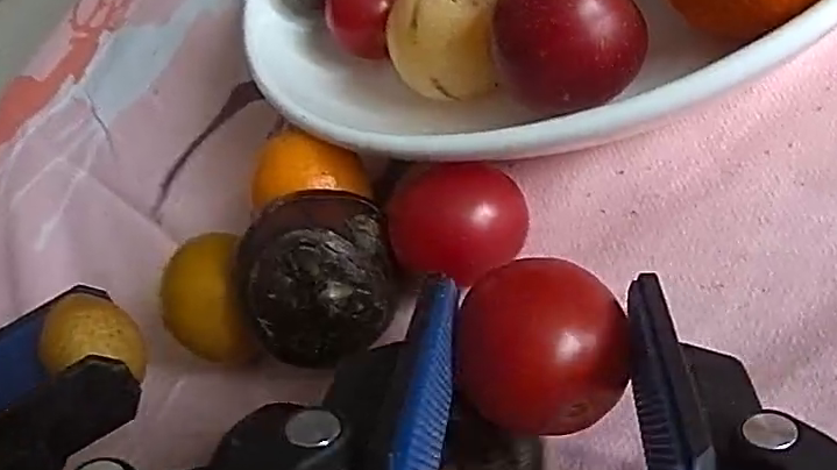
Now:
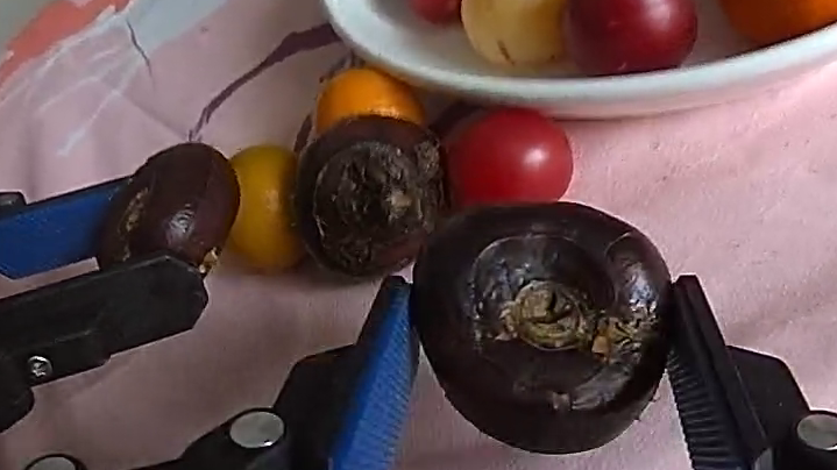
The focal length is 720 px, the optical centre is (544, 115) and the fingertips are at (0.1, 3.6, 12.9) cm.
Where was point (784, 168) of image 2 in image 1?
[766, 183]
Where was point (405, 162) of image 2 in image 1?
[341, 243]
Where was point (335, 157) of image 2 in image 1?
[265, 252]
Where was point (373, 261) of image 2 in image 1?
[328, 350]
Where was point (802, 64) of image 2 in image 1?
[775, 62]
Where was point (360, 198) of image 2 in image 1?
[297, 294]
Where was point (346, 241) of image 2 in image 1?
[296, 337]
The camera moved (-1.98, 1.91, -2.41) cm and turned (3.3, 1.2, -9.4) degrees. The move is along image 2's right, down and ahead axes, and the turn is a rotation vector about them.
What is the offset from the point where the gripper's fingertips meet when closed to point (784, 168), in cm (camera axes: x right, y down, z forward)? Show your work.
Same point in image 1: (766, 183)
Lens distortion: small
Without the rotation = (766, 183) rotated by (-3.3, -1.2, 9.4) degrees = (734, 259)
Parallax in y = 259 - 168 = 91 px
Pixels from centre = 259 - 115 = 144 px
Depth = (focal length * move down - pixels from centre * move ahead) / parallax = (720 * 1.91 - 144 * (-2.41)) / 91 = (1375.2 - (-347.04)) / 91 = 1722.24 / 91 = 18.9 cm
Right of the camera ~ 6.6 cm
Down from the camera ~ 1.5 cm
Offset = (right, down, depth) - fingertips = (6.6, 1.5, 18.9) - (0.1, 3.6, 12.9) = (6.5, -2.1, 6.0) cm
Between the fingers? no
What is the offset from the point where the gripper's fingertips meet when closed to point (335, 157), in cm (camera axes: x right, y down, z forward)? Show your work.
Same point in image 1: (265, 252)
Lens distortion: too large to triangulate
Depth by eye ~ 17.6 cm
Right of the camera ~ -5.3 cm
Down from the camera ~ 1.1 cm
Offset = (right, down, depth) - fingertips = (-5.3, 1.1, 17.6) - (0.1, 3.6, 12.9) = (-5.4, -2.5, 4.7) cm
Between the fingers? no
